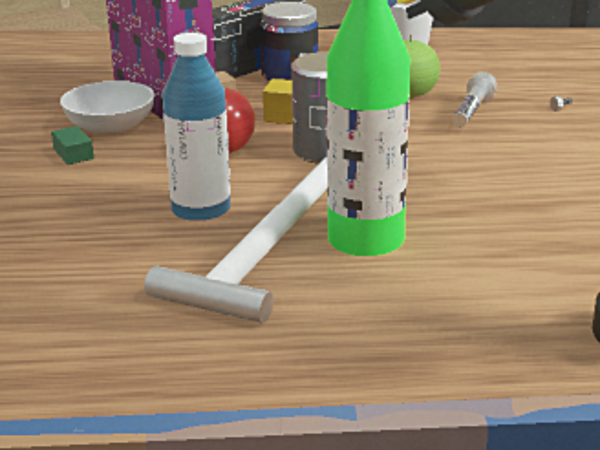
Q: Please report the distance between the lens and the bottle at x=368, y=112.
A: 88.0 cm
Q: What's the distance from my viewpoint to the hammer at x=240, y=262?
A: 90.6 cm
Q: The block at x=278, y=103 closer than 200 cm to the lens?
A: yes
Q: Estimate the real-world distance between the block at x=278, y=103 and the hammer at x=240, y=262.
A: 36.1 cm
Q: So how far away from us is the spot at x=359, y=240 in this picture?
A: 94.5 cm
Q: what is distance of the spot at x=491, y=94 to the camera
A: 126.7 cm
Q: What's the z-distance of the spot at x=103, y=108 from the camera?
A: 125.7 cm
